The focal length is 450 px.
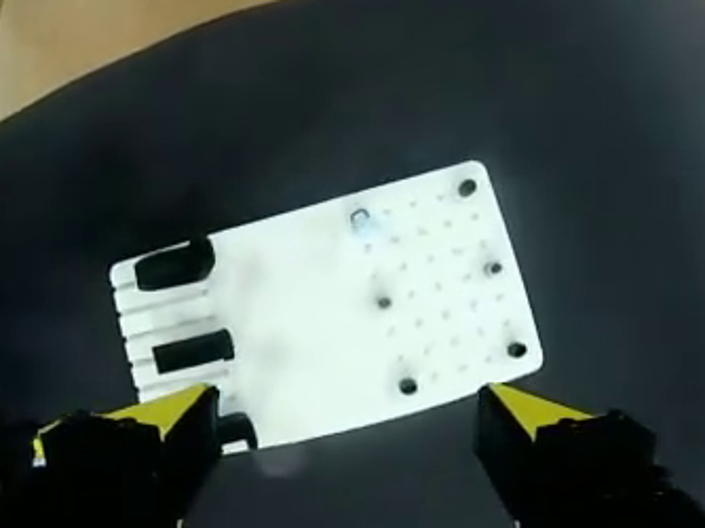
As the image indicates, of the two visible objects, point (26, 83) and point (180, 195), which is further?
point (26, 83)

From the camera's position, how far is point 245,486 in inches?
11.95

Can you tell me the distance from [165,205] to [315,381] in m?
0.175

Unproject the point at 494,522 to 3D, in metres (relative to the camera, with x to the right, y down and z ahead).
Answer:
(0.108, 0.204, 0.294)

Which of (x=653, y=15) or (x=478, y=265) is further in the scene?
(x=653, y=15)

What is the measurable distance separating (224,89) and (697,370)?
1.541ft

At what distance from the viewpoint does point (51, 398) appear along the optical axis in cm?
31.4

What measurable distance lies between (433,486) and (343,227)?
204 millimetres

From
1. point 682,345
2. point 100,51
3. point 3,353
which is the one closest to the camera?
point 682,345

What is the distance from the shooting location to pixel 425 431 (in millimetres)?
303

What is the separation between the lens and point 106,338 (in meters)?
0.318

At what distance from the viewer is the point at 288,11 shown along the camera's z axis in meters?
0.339

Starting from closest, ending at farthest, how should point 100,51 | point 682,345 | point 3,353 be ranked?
1. point 682,345
2. point 3,353
3. point 100,51

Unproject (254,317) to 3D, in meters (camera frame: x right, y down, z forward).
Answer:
(-0.069, 0.038, 0.309)

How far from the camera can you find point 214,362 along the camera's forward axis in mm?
293

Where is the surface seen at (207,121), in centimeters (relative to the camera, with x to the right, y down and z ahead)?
(-11.6, -11.2, 33.2)

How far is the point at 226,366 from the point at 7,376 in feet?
0.778

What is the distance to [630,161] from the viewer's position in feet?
1.039

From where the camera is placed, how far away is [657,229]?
310 millimetres

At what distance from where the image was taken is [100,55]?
1173mm

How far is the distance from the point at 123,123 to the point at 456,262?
11.67 inches

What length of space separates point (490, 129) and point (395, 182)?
0.089 m

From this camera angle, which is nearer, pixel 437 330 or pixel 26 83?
pixel 437 330
